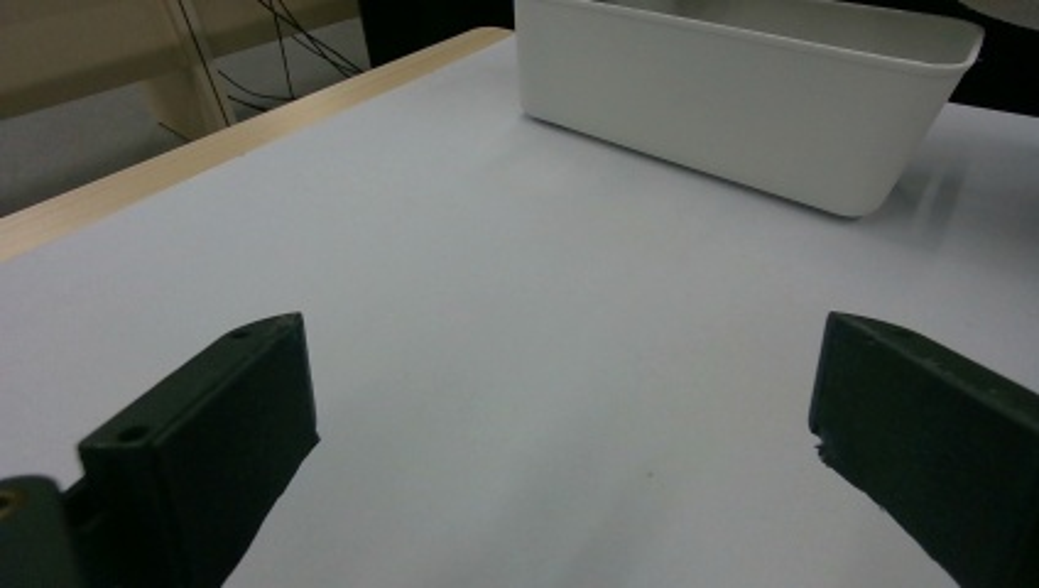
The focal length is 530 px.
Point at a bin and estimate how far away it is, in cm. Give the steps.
Location: (736, 111)
Edge pixels: (519, 65), (932, 121)
Size in pixels = sqrt((932 - 519)**2 + (121 - 65)**2) = 417 px
True size ~ 25.9 cm
Distance = focal length * true size / size in pixels = 530 * 25.9 / 417 = 32.9 cm
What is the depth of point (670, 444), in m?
0.22
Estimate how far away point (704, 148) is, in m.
0.35
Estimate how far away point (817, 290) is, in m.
0.28
